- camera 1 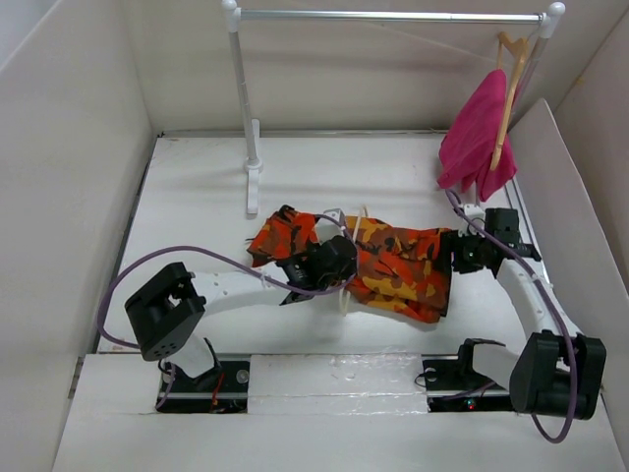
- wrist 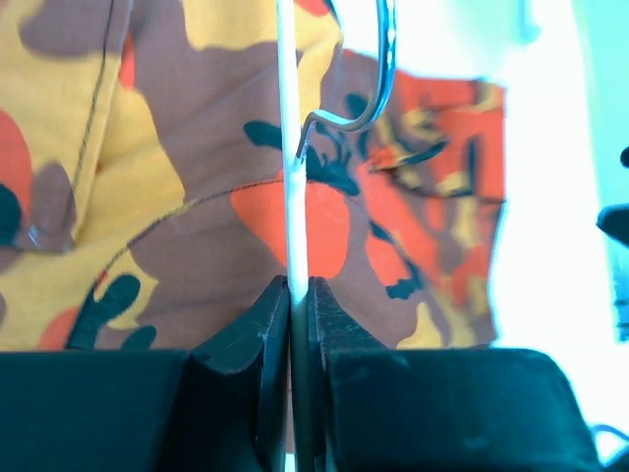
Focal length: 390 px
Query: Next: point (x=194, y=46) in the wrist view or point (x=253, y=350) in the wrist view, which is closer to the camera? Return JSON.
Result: {"answer": "point (x=253, y=350) in the wrist view"}
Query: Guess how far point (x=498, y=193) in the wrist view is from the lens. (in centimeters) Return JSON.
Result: {"answer_cm": 33.3}
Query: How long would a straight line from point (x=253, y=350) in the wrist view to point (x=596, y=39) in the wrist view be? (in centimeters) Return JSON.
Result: {"answer_cm": 61.9}
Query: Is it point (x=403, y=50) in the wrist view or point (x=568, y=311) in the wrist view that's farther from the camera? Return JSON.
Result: {"answer": "point (x=568, y=311) in the wrist view"}
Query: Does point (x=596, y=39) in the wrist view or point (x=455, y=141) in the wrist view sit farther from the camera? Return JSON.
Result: {"answer": "point (x=596, y=39) in the wrist view"}
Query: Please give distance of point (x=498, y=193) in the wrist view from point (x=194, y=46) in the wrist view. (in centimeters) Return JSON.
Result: {"answer_cm": 26.4}
